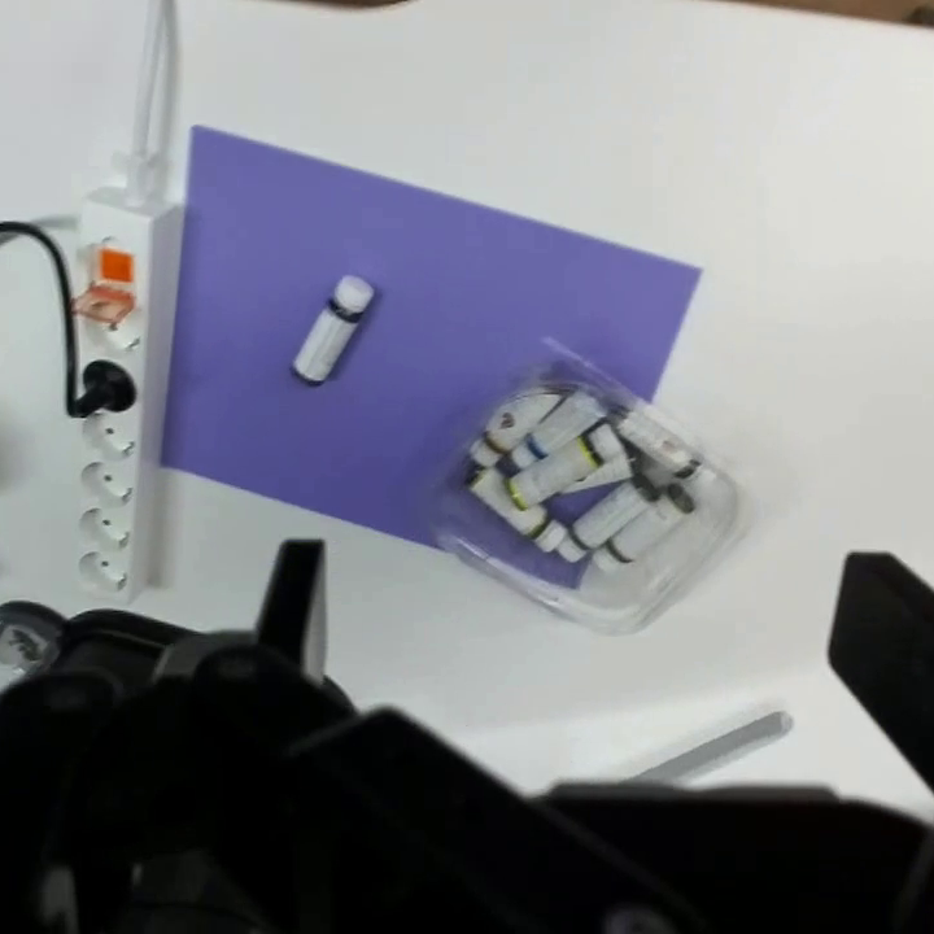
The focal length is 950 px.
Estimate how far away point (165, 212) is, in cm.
59.9
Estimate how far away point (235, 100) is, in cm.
57.6
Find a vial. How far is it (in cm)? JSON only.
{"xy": [354, 293], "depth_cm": 60.7}
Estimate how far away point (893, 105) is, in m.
0.514
